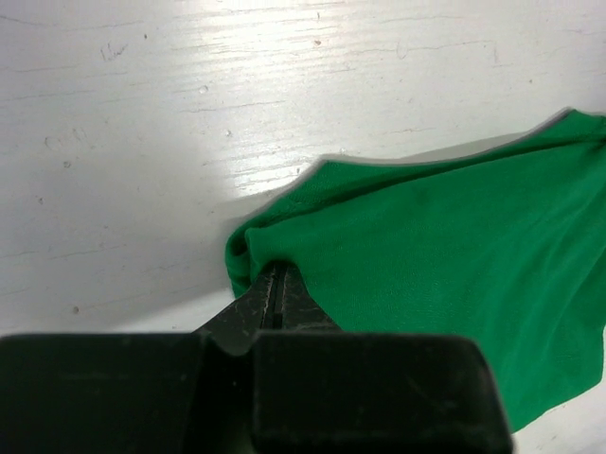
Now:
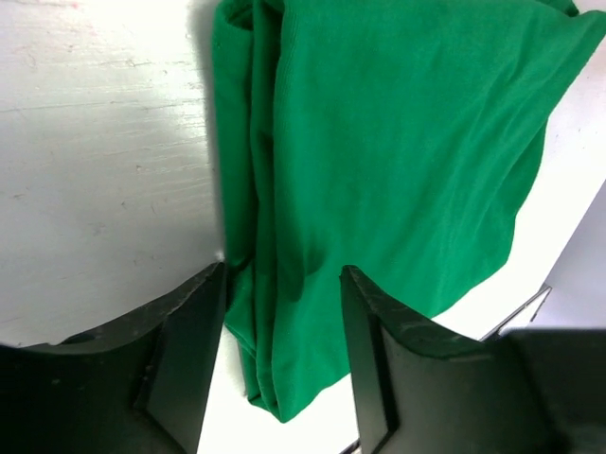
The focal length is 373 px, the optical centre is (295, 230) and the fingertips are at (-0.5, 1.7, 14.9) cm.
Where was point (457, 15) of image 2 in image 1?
[440, 199]
